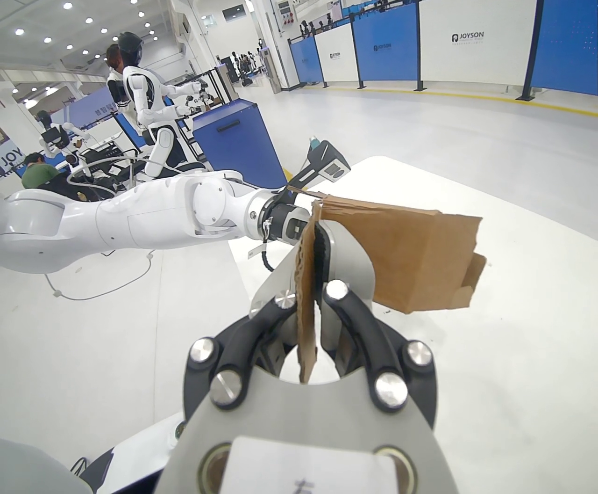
Query: Compute the depth of the point at (x=152, y=43) in camera coordinates. In meters, please. Roughly is fine.
Result: Roughly 4.8 m.
Query: which one is more distant the point at (x=107, y=132) or the point at (x=364, y=141)
Result: The point at (x=107, y=132).
Query: What distance separates the point at (x=289, y=345) from the camera? In meters, please. Roughly is fine.
Result: Roughly 0.1 m.
Query: Report the depth value at the point at (x=217, y=15). In meters, please. Roughly is fine.
Result: Roughly 4.9 m.
Query: In this photo, does the point at (x=141, y=294) lie less than 1 m from the point the shot was taken from? Answer yes or no.
Result: No.
